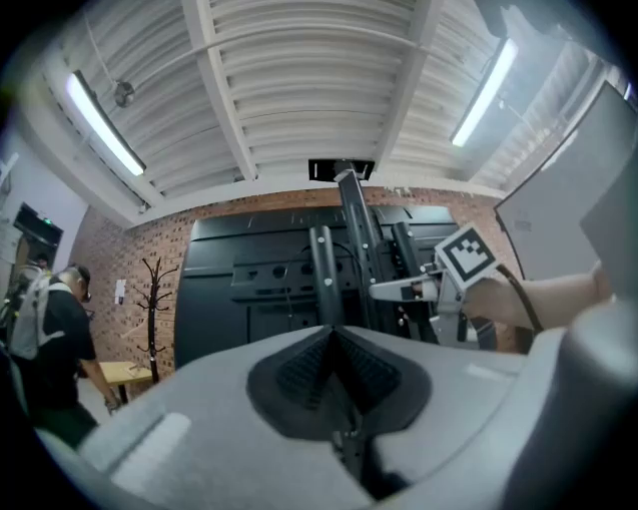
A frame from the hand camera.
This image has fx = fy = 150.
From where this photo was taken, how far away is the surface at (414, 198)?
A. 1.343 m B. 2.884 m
A.

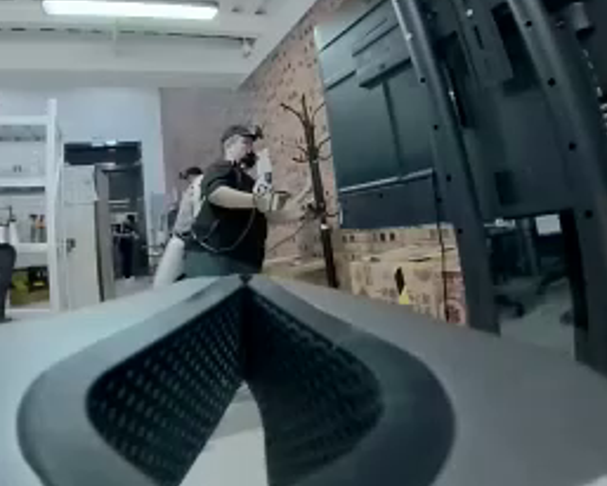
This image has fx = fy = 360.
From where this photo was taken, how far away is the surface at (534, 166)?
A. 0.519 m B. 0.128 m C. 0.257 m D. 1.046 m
A.

